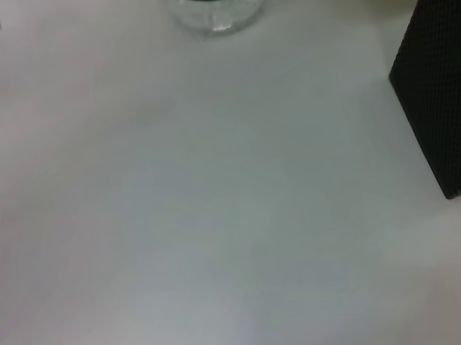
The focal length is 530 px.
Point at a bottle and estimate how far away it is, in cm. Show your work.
Location: (208, 11)
Edge pixels: (172, 11), (258, 11)
Span in the image = 258 - 172 = 86 px
Actual span ≈ 4.4 cm
Depth = focal length · actual span / span in the image = 530 · 4.4 / 86 = 27.1 cm
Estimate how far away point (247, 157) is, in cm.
25.7
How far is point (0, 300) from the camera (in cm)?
23.4
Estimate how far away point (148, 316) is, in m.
0.233
